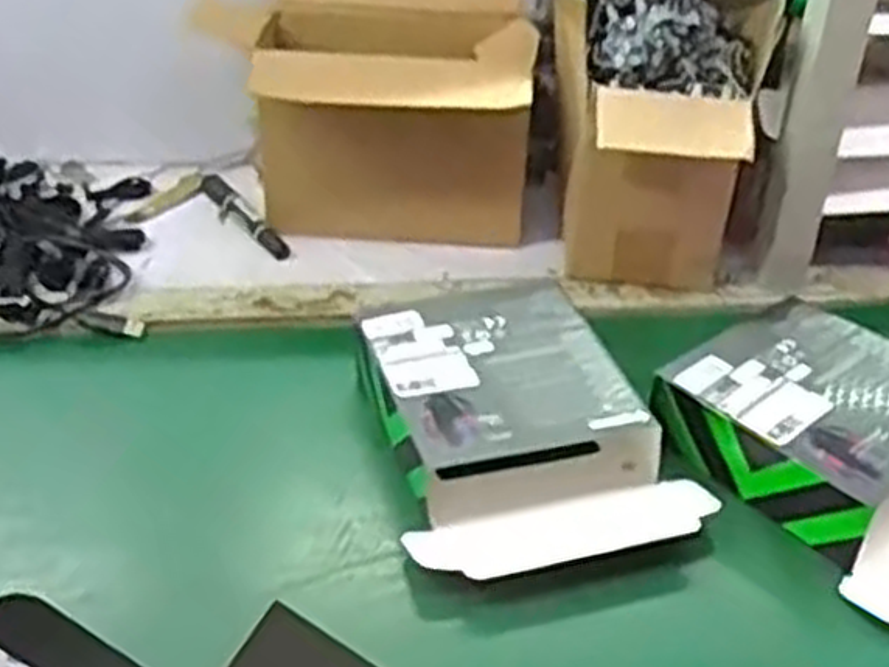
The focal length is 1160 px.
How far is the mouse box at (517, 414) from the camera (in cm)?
78.8
